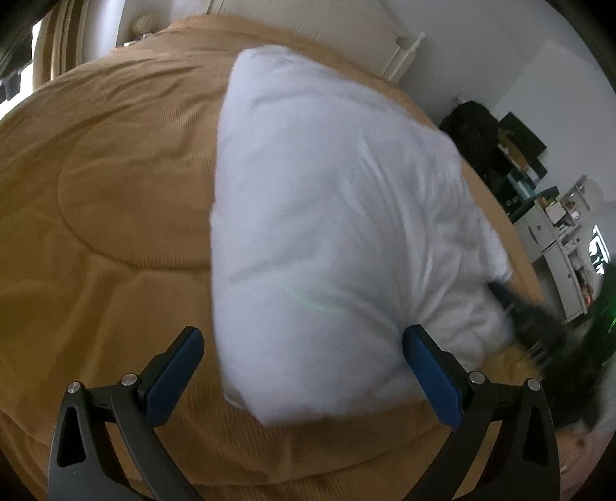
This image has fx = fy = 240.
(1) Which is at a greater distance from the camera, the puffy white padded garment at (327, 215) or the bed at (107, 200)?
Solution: the bed
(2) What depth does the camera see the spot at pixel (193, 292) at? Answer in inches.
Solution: 5.4 in
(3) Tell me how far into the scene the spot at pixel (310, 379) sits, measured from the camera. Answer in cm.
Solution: 8.3 cm
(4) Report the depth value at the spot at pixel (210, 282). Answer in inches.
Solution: 5.7 in
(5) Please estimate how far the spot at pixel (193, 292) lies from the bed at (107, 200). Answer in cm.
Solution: 11.9 cm
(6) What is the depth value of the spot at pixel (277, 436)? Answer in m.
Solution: 0.108 m
